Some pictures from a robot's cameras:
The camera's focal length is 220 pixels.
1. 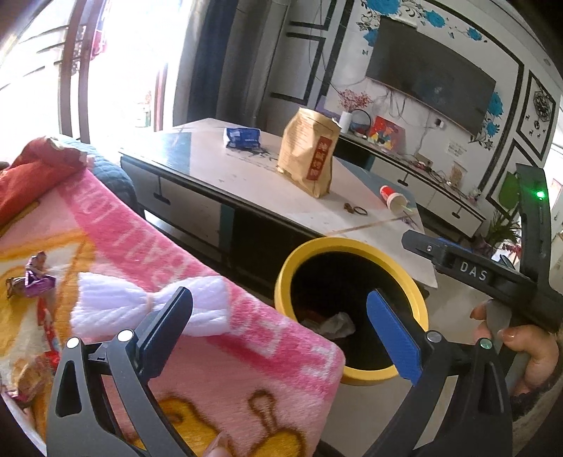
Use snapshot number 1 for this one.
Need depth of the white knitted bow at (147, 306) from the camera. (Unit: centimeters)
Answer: About 14.4 cm.
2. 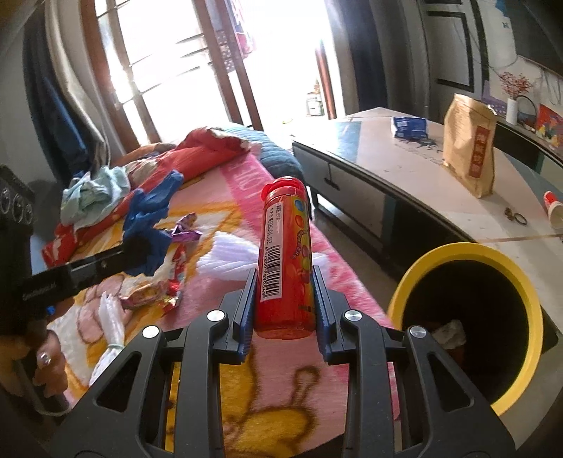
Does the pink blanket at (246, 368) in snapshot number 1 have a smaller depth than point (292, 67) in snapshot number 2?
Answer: Yes.
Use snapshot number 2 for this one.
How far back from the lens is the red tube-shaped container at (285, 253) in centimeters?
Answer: About 10.1 cm.
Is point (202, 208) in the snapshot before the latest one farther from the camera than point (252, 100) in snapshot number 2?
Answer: No.
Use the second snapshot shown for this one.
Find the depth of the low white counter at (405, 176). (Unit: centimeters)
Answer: About 54.7 cm.
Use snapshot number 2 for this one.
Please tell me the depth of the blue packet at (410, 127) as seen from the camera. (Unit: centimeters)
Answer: About 71.1 cm.
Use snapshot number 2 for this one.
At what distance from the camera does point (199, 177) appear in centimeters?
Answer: About 51.0 cm.
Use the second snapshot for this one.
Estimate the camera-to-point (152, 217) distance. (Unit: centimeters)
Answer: About 13.6 cm.
